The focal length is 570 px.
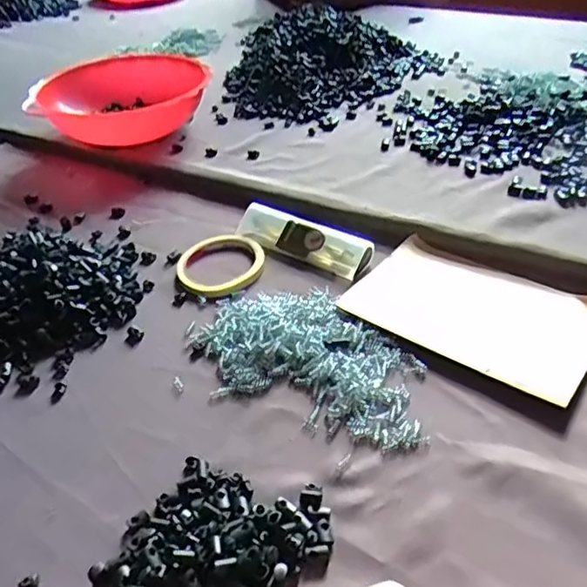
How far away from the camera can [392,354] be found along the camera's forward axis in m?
0.482

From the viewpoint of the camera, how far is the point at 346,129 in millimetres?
838

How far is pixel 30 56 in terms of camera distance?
48.99 inches

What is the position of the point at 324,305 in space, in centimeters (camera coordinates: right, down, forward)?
(2.9, 1.1, 53.1)

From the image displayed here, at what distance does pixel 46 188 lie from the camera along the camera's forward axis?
0.781 meters

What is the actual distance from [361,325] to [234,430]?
0.150 m

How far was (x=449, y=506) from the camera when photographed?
37.9 centimetres

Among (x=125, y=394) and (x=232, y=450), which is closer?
(x=232, y=450)

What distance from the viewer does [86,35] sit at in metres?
1.371

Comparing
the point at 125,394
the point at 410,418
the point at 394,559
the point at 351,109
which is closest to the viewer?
the point at 394,559

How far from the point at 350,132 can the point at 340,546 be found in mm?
623

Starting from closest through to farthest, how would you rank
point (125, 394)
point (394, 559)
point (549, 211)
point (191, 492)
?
point (394, 559)
point (191, 492)
point (125, 394)
point (549, 211)

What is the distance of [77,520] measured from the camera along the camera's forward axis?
1.254 ft

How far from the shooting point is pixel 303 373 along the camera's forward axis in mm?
469

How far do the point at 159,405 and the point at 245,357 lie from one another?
79 mm

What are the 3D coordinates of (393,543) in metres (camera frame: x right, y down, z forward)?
(0.063, 0.158, 0.358)

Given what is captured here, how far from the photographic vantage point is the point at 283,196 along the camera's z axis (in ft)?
2.262

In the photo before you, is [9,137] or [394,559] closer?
[394,559]

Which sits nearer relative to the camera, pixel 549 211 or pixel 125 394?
pixel 125 394

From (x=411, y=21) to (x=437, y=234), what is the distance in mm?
945

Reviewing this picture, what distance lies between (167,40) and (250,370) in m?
1.016

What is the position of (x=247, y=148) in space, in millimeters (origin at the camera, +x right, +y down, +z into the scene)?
(-63, -201, 786)

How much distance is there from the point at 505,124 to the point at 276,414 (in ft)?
1.847
